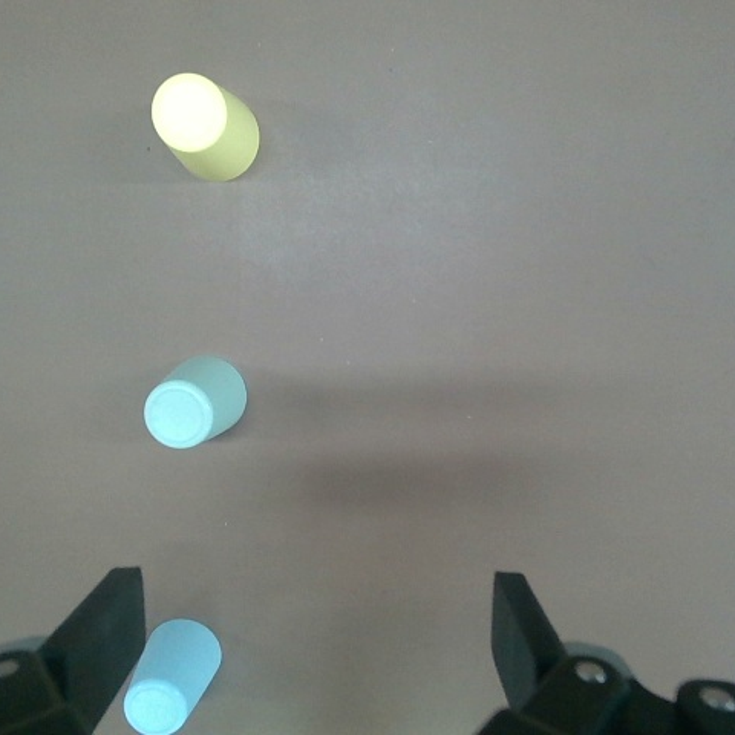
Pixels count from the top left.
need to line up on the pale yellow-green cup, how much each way 10.2 centimetres to the left / 20.6 centimetres up
